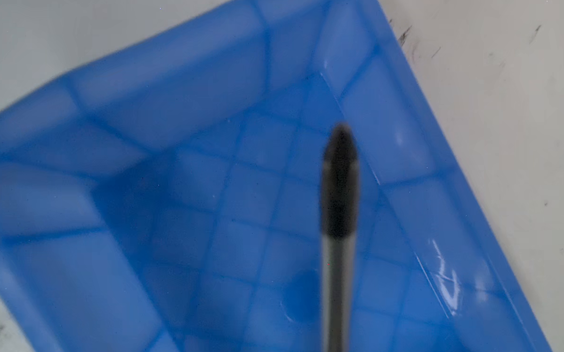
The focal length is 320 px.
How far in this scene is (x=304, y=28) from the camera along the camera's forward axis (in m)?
0.12

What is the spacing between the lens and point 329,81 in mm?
156

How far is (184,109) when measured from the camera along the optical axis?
12.7 cm

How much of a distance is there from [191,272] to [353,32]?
11.6 centimetres

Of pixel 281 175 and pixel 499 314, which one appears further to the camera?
pixel 281 175

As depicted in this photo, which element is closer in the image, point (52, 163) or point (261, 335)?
point (52, 163)

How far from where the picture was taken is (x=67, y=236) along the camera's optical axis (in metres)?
0.12

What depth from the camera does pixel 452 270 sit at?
127mm

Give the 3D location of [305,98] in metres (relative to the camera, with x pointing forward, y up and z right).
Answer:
(0.158, 0.035, 0.013)

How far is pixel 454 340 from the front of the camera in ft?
0.50

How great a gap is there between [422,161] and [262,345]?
10.6 cm

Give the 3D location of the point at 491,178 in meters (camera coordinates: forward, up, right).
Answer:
(0.166, -0.001, 0.121)

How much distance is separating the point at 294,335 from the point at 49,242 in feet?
0.33

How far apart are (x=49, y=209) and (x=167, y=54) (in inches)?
2.48

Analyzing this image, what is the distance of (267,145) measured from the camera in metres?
0.16

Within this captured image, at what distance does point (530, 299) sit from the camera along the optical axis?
161mm

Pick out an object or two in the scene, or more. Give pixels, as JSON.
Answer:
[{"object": "slim black-and-yellow-handled screwdriver", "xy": [336, 285]}]

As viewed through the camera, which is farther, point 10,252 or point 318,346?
point 318,346
